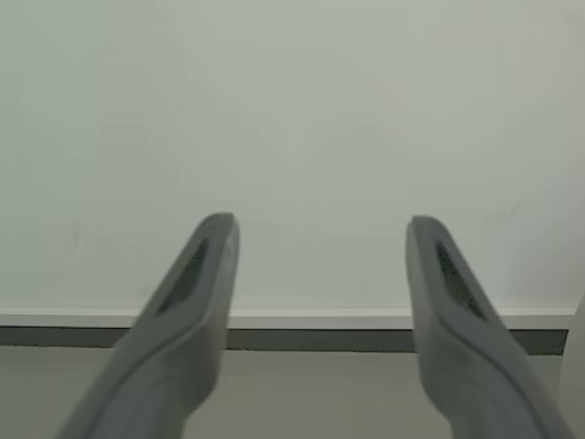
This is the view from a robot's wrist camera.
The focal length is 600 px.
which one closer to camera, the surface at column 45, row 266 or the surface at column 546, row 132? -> The surface at column 546, row 132 is closer.
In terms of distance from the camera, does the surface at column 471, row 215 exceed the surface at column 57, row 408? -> nope
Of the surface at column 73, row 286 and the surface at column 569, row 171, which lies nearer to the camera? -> The surface at column 569, row 171 is closer.
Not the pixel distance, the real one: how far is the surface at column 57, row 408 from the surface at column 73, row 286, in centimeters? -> It comes to 17.2 cm.
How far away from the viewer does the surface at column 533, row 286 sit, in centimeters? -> That's 73.3 cm.
